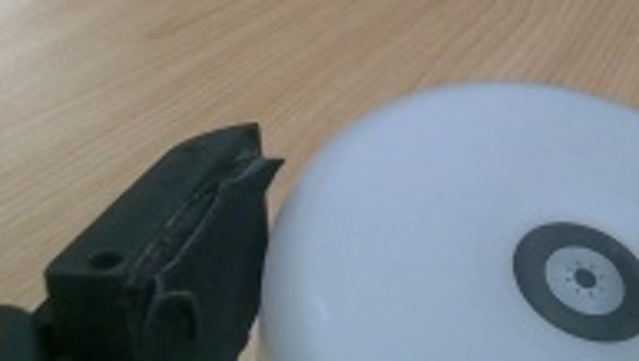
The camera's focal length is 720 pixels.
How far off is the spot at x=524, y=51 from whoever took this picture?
Roughly 13.2 inches.

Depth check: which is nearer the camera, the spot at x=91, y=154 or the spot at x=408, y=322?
The spot at x=408, y=322.

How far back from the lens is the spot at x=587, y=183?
Roughly 3.7 inches.

